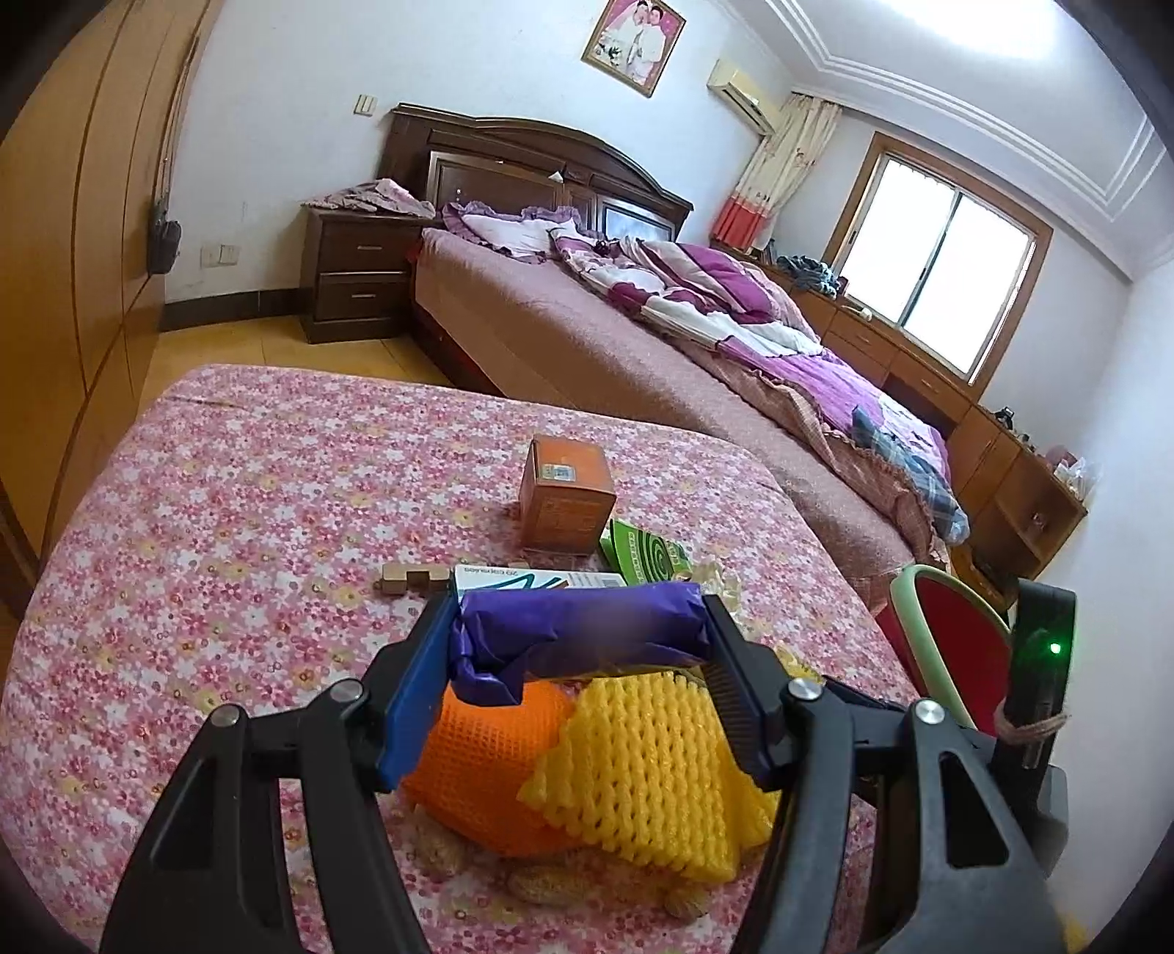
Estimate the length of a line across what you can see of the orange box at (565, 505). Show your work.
Physical size ≈ 6.4 cm
Edges: (558, 551), (577, 440)
Apparent size = √((577 − 558)² + (551 − 440)²) = 113 px
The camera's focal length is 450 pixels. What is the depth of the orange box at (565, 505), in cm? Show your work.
Distance = focal length × physical size / apparent size = 450 × 6.4 / 113 = 25.5 cm
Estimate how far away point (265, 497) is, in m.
0.212
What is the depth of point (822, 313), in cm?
267.4
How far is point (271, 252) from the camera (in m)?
1.346
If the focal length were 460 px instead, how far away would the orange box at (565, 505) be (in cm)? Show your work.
Distance = focal length × physical size / apparent size = 460 × 6.4 / 113 = 26.1 cm
